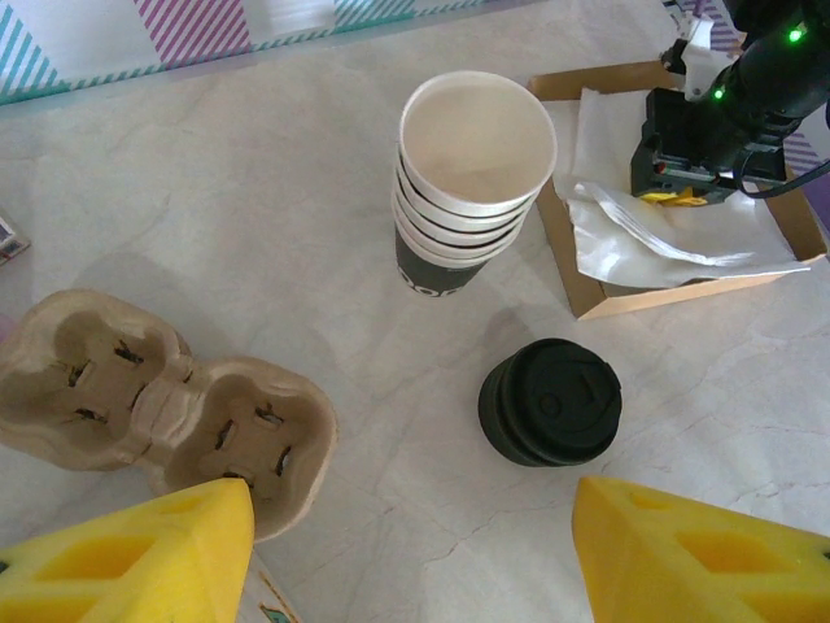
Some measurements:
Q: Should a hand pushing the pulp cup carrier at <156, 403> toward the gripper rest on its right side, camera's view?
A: No
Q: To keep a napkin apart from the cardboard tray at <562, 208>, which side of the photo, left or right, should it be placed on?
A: Left
